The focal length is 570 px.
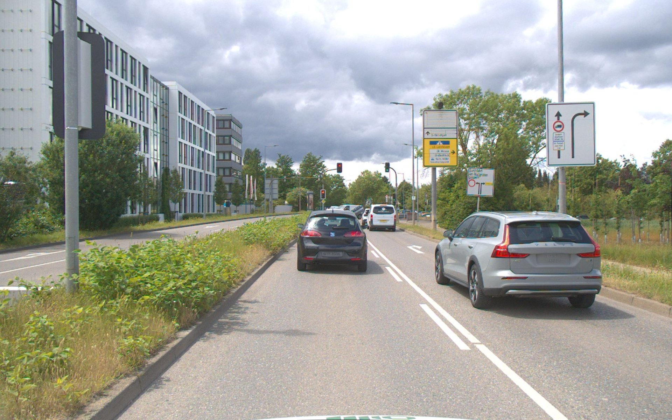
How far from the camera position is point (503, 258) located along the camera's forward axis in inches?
319

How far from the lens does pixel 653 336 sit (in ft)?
22.5

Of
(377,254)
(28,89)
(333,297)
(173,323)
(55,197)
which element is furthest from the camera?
(28,89)

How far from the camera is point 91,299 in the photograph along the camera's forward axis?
22.6ft

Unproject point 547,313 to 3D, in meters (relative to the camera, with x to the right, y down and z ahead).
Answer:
(3.05, 1.50, 8.35)

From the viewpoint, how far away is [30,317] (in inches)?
226

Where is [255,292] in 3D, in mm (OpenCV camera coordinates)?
(-1562, 1476, 10256)

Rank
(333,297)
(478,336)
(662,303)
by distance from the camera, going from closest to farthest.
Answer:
1. (478,336)
2. (662,303)
3. (333,297)

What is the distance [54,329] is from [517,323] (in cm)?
568

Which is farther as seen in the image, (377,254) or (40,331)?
(377,254)

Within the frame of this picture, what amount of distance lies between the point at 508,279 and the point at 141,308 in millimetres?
4872

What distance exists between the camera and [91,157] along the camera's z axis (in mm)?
28383

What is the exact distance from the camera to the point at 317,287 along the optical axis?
1098cm

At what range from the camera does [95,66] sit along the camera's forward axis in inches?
307

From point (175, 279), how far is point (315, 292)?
3554 millimetres

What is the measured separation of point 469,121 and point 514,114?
762cm

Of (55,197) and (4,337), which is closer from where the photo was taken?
(4,337)

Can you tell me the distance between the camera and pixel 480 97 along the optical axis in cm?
5388

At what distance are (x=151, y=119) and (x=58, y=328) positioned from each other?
69.0 m

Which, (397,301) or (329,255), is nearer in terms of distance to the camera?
(397,301)

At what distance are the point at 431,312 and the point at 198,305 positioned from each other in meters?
3.41

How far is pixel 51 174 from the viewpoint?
27.3 m

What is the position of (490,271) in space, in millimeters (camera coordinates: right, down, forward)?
(2182, 911, 8288)
